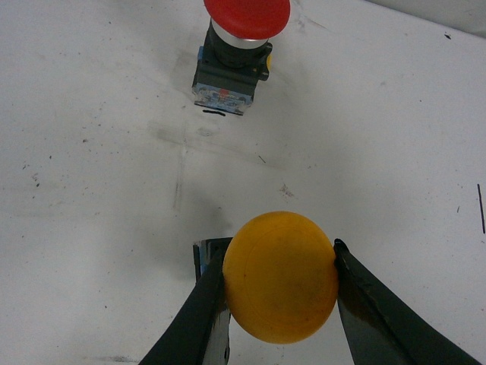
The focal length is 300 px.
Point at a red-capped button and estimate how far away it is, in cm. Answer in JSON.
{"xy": [250, 19], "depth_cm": 12.4}
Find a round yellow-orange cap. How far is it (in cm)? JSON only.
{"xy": [279, 270], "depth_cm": 8.6}
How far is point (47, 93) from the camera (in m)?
0.172
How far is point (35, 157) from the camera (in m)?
0.162
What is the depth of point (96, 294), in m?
0.152
